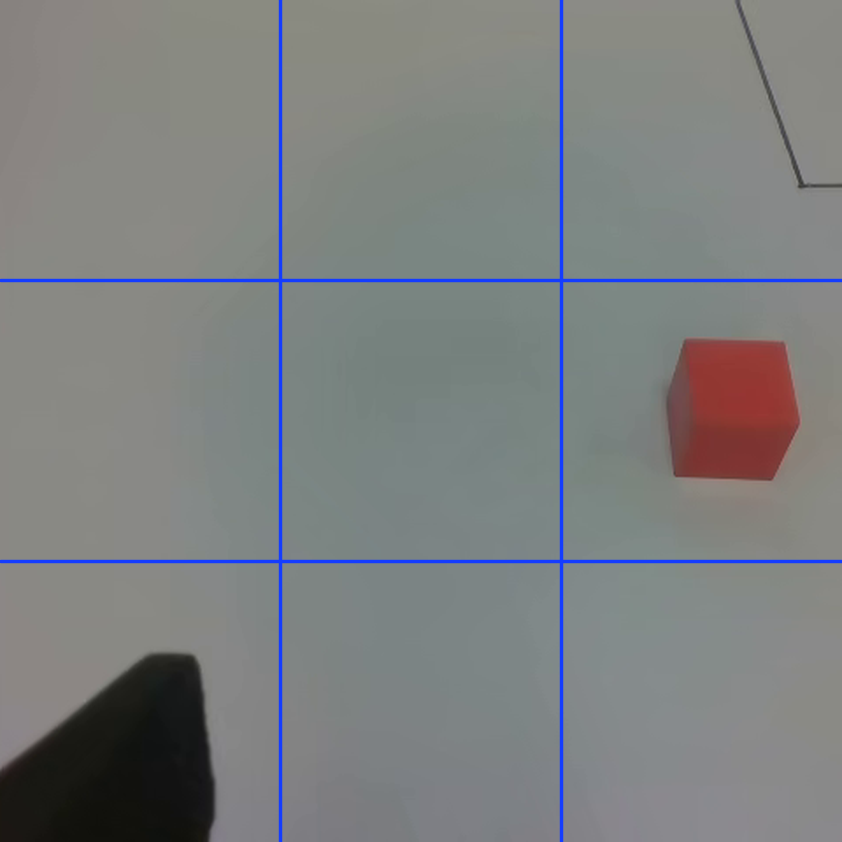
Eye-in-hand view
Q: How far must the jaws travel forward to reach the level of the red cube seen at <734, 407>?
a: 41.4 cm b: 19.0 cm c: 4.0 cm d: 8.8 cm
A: b
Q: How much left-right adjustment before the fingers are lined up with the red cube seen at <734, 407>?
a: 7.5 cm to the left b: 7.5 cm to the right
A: b
